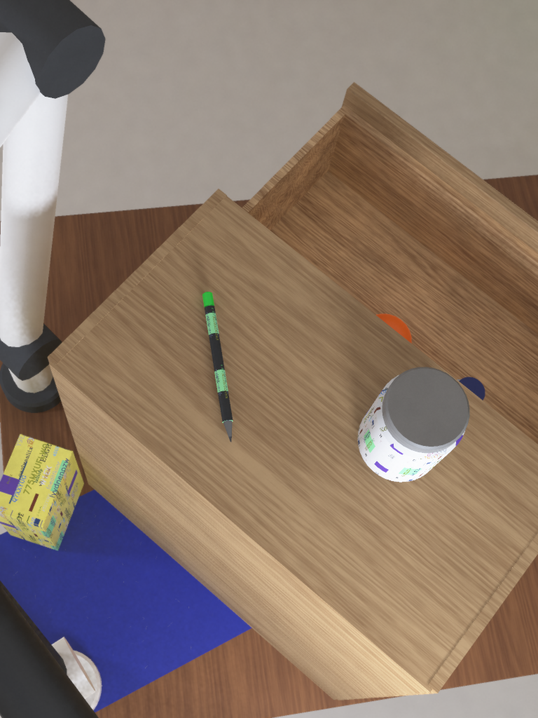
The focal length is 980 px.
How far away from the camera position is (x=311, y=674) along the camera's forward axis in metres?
1.219

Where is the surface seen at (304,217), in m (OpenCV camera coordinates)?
(0.041, -0.162, 1.117)

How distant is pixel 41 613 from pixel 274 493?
21.66 inches

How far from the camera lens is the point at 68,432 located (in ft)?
4.402

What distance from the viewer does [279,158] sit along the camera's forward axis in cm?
252.6

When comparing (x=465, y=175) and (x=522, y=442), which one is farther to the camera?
(x=465, y=175)

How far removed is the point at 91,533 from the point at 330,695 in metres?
0.375

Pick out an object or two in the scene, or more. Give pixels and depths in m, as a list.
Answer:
- box [39,491]: 1.135 m
- pen [218,362]: 0.871 m

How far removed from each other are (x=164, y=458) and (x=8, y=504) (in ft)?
1.178

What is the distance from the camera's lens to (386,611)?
821 millimetres

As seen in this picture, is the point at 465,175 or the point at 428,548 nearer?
the point at 428,548

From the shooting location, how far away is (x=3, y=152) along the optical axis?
2.928ft

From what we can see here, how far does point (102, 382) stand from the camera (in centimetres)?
86.4

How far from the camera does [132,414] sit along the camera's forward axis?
85.7 centimetres

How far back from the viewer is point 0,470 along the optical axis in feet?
7.153

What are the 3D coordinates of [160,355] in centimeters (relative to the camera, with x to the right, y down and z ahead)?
(-9.7, -0.3, 87.8)

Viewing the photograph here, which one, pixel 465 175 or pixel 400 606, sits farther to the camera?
pixel 465 175

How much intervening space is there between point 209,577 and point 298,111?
5.484 ft
